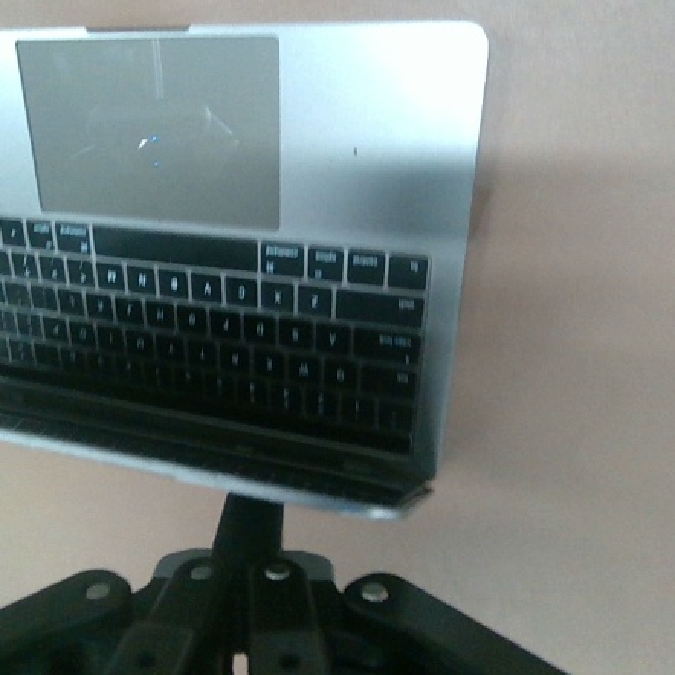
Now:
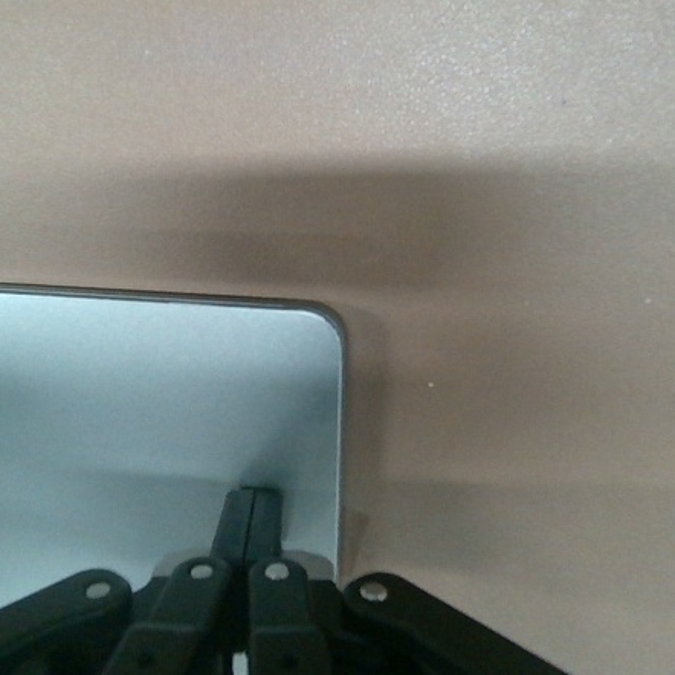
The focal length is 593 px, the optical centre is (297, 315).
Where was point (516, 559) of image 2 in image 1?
[592, 213]
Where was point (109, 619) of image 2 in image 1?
on the gripper
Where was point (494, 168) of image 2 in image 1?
out of view
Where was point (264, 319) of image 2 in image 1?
[436, 31]
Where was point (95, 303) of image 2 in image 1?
[319, 29]
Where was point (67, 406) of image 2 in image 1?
[291, 108]
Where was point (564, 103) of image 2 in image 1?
out of view
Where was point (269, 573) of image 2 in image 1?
on the gripper
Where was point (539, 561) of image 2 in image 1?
[608, 213]
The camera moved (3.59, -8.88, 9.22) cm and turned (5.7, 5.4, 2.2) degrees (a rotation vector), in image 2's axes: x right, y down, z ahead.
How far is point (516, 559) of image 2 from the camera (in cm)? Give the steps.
In image 1: (592, 213)
Lens distortion: small
With the camera's turn undone = (592, 213) rotated by (-5.7, -5.4, -2.2) degrees = (519, 266)
Shift in y = 266 − 559 = -293 px
Pixels from centre = 266 − 315 = -49 px
Depth = (focal length × move down − pixels from centre × move ahead) ÷ shift = (593 × (-8.88) − (-49) × 9.22) ÷ (-293) = (-5265.84 − (-451.78)) ÷ (-293) = -4814.06 ÷ (-293) = 16.4 cm
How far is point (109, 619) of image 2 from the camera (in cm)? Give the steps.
In image 1: it moves with the camera, so can't triangulate
Depth ≈ 10.5 cm
